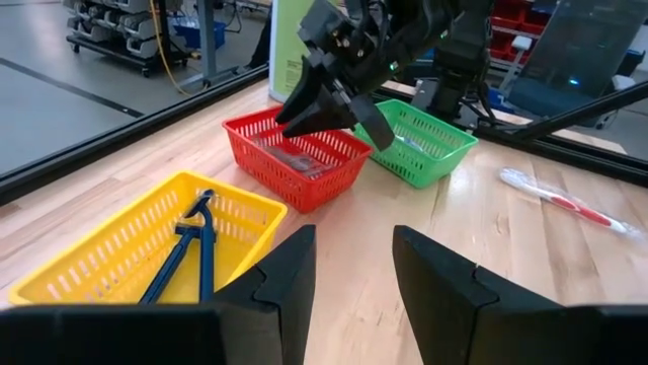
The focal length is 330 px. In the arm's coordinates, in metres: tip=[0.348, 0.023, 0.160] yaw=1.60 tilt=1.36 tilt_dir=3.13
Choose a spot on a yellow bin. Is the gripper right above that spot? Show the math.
Yellow bin: pixel (102, 273)
Spot straight below the gripper: below the picture
Offset right in the picture ≈ -0.156 m
Offset up in the picture ≈ 0.088 m
Picture right, in the arm's axes = (cos(yaw), sin(yaw)) = (cos(1.60), sin(1.60)) = (-0.029, 1.000)
Picture up, in the arm's axes = (-sin(yaw), cos(yaw)) = (-1.000, -0.029)
Move = offset right × picture right + offset up × picture up = -0.156 × (-0.029, 1.000) + 0.088 × (-1.000, -0.029) = (-0.083, -0.159) m
New position = tip + move = (0.348, 0.023) + (-0.083, -0.159) = (0.265, -0.136) m
Distance to move = √((-0.083)² + (-0.159)²) = 0.179 m
Lined up (within 0.02 m)? 0.179 ≥ 0.02, so no
